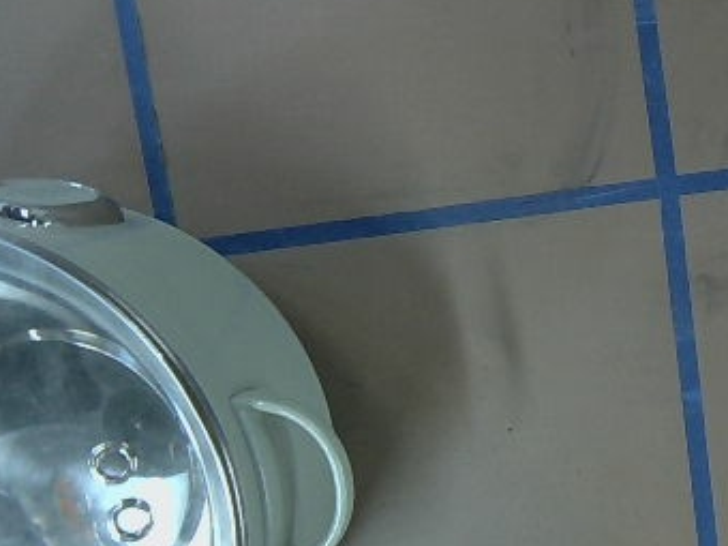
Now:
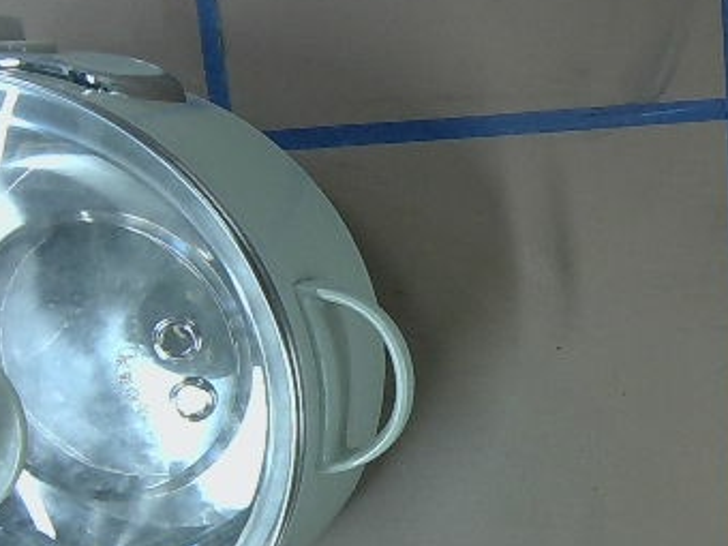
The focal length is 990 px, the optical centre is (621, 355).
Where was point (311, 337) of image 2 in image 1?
[249, 448]
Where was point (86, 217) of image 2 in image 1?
[35, 336]
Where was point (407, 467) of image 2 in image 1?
out of view
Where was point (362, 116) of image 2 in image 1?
[304, 218]
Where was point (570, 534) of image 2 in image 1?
out of view
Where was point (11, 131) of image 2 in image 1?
out of view
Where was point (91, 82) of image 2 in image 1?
[25, 216]
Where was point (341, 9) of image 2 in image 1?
[277, 117]
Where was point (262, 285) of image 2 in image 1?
[194, 403]
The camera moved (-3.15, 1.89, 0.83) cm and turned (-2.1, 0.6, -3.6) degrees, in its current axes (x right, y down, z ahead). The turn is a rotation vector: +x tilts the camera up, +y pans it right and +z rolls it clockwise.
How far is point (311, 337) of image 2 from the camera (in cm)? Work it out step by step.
Same point in image 1: (249, 448)
Lens distortion: small
With the camera's turn undone = (249, 448) rotated by (2.1, -0.6, 3.6) degrees = (234, 388)
Disparity in x = 234 - 311 = -77 px
Pixels from centre = 234 - 621 = -387 px
Depth = (focal length × move right - pixels from centre × move ahead) / disparity = (990 × (-3.15) - (-387) × 0.83) / (-77) = (-3118.5 - (-321.21)) / (-77) = -2797.29 / (-77) = 36.3 cm
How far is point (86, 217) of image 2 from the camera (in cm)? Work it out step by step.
Same point in image 1: (35, 336)
Lens distortion: small
With the camera's turn undone = (35, 336) rotated by (2.1, -0.6, 3.6) degrees = (23, 262)
Disparity in x = 23 - 86 = -63 px
Pixels from centre = 23 - 621 = -598 px
Depth = (focal length × move right - pixels from centre × move ahead) / disparity = (990 × (-3.15) - (-598) × 0.83) / (-63) = (-3118.5 - (-496.34)) / (-63) = -2622.16 / (-63) = 41.6 cm
